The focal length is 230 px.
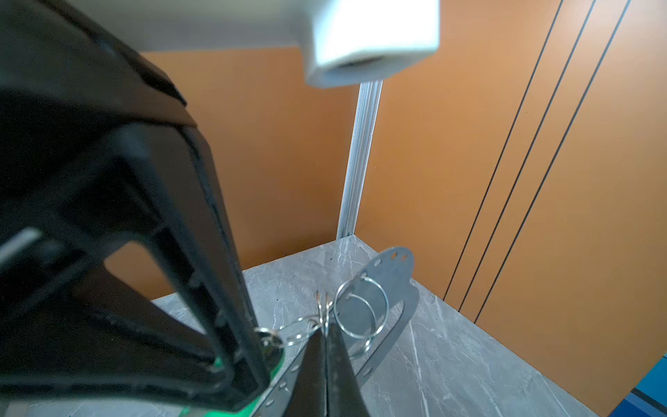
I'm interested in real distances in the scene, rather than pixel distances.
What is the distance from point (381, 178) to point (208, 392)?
0.650 metres

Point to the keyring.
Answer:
(387, 308)

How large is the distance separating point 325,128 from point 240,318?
59.1 cm

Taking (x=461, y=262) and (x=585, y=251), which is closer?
(x=585, y=251)

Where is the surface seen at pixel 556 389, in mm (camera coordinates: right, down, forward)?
(412, 314, 417)

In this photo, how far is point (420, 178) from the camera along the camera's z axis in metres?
0.582

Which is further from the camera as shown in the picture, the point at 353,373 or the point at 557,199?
the point at 557,199

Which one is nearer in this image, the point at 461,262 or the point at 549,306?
the point at 549,306

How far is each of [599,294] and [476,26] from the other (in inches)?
18.94

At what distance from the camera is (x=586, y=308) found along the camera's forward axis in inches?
15.09

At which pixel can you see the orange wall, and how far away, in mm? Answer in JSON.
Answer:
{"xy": [469, 144], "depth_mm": 484}

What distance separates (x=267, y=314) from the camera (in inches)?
18.56

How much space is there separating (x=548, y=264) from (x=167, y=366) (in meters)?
0.562

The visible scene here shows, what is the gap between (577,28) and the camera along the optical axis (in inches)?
13.79

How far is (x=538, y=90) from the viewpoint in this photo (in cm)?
39.3

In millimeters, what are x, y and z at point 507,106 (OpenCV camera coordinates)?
(334, -162, 428)

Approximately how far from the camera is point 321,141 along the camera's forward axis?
0.626 metres

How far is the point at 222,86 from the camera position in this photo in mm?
440

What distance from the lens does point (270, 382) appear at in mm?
76
